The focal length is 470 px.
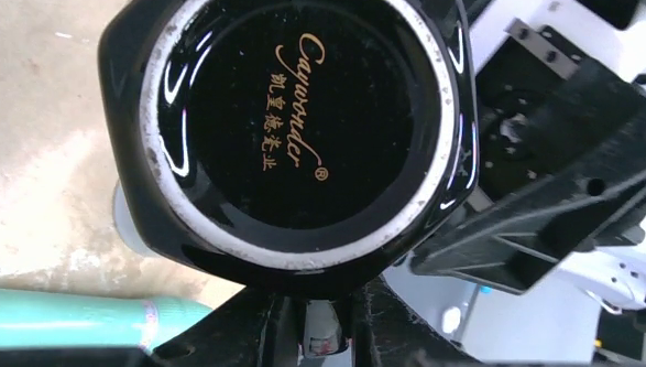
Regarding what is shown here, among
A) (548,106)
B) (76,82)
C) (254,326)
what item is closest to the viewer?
(254,326)

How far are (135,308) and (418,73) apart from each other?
0.973 ft

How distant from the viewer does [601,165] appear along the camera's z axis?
189 mm

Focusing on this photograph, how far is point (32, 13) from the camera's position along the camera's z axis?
0.916ft

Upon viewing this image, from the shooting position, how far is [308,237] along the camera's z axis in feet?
0.30

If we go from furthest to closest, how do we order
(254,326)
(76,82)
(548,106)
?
(76,82) → (548,106) → (254,326)

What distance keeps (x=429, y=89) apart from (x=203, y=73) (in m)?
0.04

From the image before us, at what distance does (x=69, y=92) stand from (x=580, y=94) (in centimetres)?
29.2

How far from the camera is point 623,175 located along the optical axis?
0.18 m

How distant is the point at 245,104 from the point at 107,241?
0.28 m

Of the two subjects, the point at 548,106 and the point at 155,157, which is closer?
the point at 155,157

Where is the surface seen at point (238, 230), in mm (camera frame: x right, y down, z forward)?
(-16, 9, 92)

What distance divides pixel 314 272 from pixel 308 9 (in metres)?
0.05

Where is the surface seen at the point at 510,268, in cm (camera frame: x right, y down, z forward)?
(8.8, 4.0, 21.7)

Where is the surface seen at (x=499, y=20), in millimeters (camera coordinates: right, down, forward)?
(247, -228, 642)

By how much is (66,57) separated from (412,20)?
27.8cm

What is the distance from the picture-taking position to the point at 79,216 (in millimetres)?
318

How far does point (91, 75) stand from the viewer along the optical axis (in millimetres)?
311

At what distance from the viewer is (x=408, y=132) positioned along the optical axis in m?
0.09

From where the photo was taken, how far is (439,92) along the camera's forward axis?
87 mm

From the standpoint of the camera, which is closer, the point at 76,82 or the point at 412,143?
the point at 412,143

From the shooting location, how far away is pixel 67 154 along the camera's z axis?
0.31 m
